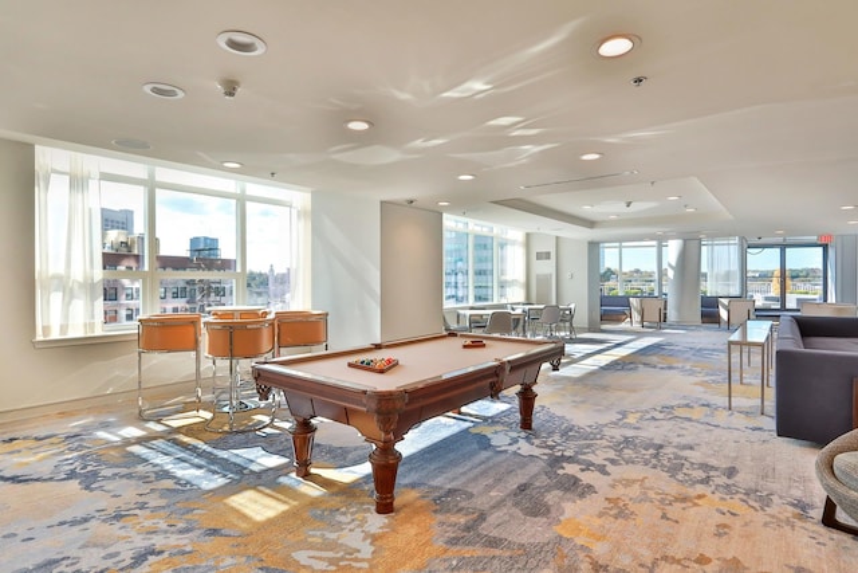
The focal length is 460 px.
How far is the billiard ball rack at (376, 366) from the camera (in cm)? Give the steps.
Endpoints: (347, 365), (399, 363)
Actual size ≈ 33.6 cm
Size in the image = √((399 - 347)² + (365 - 363)²) = 52 px
Depth = focal length × actual size / size in the image = 460 × 33.6 / 52 = 297.2 cm
